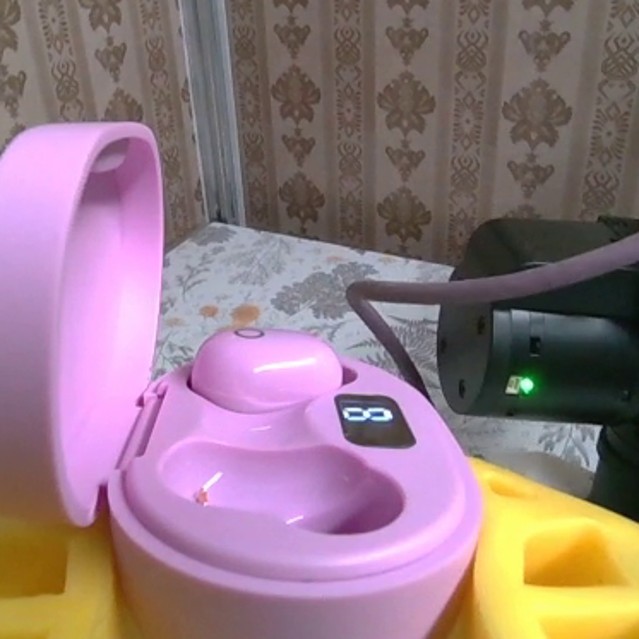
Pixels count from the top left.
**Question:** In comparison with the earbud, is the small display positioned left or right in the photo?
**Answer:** Right.

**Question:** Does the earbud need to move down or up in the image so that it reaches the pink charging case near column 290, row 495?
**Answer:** Down.

